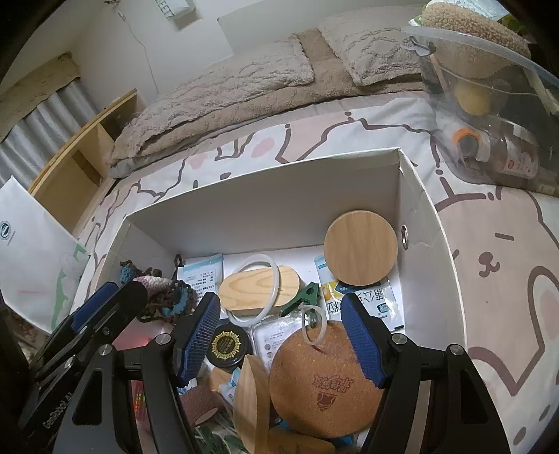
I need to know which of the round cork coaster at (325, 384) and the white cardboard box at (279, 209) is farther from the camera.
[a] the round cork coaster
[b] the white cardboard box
b
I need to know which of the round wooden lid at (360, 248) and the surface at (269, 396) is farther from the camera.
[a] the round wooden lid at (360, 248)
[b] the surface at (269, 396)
a
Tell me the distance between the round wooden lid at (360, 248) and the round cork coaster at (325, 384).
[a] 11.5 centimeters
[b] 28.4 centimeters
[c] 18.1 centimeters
a
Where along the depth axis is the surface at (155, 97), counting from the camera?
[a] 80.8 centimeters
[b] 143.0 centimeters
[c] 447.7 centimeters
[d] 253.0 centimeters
a
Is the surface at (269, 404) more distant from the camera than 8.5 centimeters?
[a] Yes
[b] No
a
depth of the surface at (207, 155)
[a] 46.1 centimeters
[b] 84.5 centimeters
a
